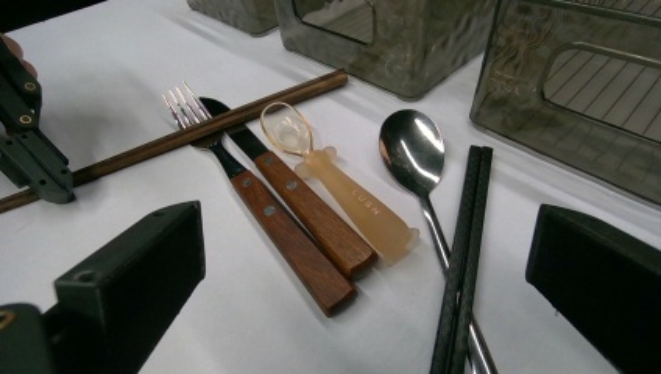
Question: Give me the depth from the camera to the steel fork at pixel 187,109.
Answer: 26.2 cm

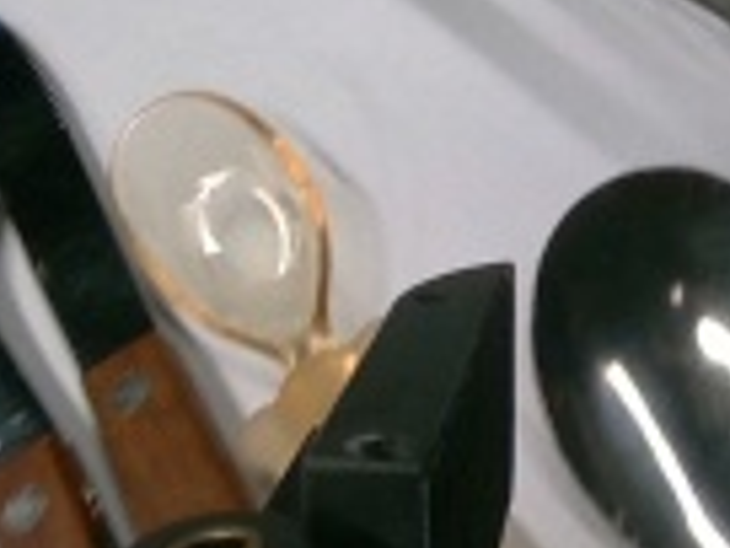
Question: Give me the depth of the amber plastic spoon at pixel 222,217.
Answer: 19.1 cm

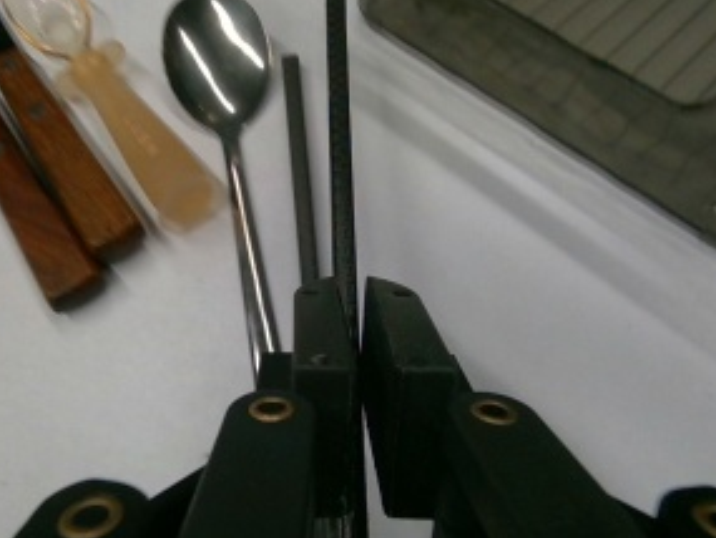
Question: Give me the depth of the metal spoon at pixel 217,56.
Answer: 17.5 cm

